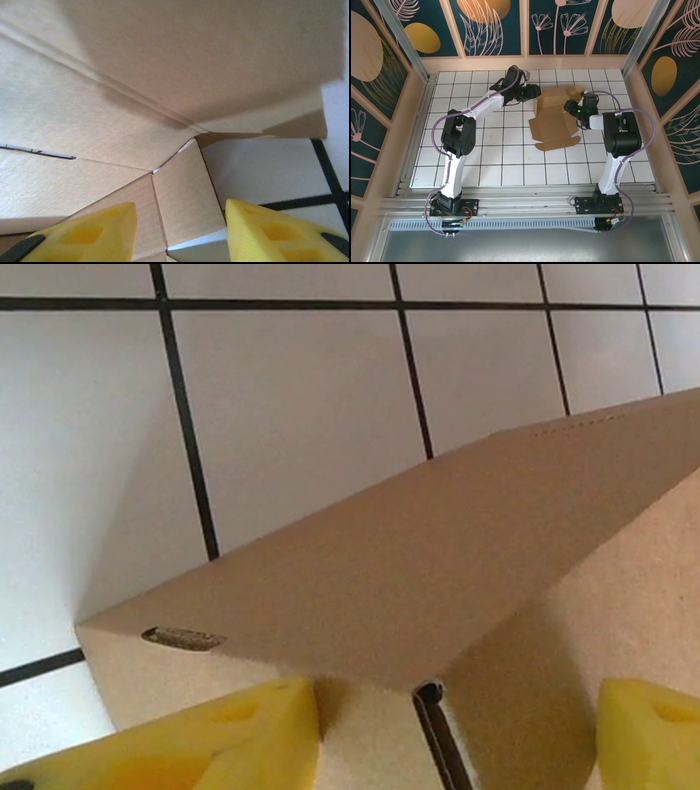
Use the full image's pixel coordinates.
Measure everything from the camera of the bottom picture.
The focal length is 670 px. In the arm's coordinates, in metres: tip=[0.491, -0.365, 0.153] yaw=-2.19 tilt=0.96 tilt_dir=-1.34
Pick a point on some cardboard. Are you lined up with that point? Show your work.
Cardboard: pixel (632, 512)
Where the gripper would land, going straight down: (451, 709)
Gap right in the picture ≈ 0.034 m
Gap up in the picture ≈ 0.029 m
Picture right, in the arm's axes = (cos(yaw), sin(yaw)) = (cos(-2.19), sin(-2.19)) = (-0.580, -0.814)
Picture up, in the arm's axes = (-sin(yaw), cos(yaw)) = (0.814, -0.580)
Move = gap right × picture right + gap up × picture up = 0.034 × (-0.580, -0.814) + 0.029 × (0.814, -0.580) = (0.004, -0.044) m
New position = tip + move = (0.491, -0.365) + (0.004, -0.044) = (0.495, -0.409) m
Distance to move = √(0.004² + (-0.044)²) = 0.044 m
Lined up (within 0.02 m)? 0.044 ≥ 0.02, so no
